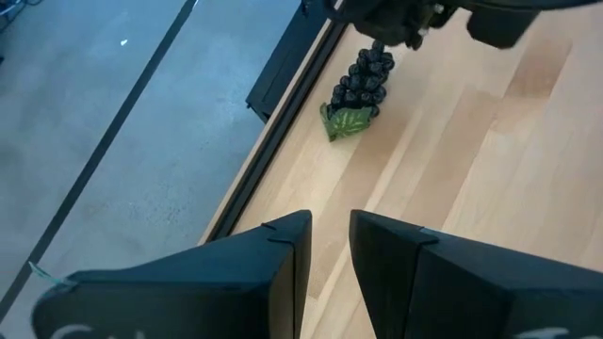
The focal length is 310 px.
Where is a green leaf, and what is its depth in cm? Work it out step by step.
Position in the image: (350, 121)
Edges: (322, 122), (368, 125)
Apparent size = √((368 - 322)² + (125 - 122)²) = 46 px
Real size ≈ 6.1 cm
Depth = focal length × real size / apparent size = 310 × 6.1 / 46 = 41.1 cm
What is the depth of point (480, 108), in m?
0.396
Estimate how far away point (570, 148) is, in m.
0.359
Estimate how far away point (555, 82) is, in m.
0.384
